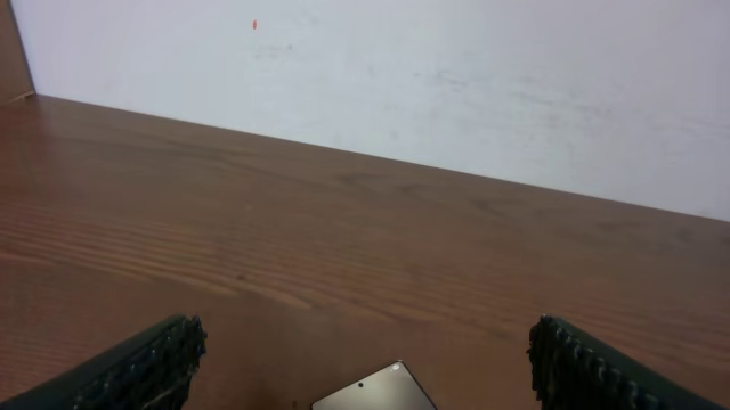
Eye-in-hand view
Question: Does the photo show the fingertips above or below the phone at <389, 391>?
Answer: In the photo, the fingertips are above the phone at <389, 391>.

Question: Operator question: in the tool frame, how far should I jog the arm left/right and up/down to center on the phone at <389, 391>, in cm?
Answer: Shift 1.5 centimetres right and 15.5 centimetres down.

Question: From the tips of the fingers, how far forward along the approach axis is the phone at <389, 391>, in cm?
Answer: Close to 10.2 centimetres.

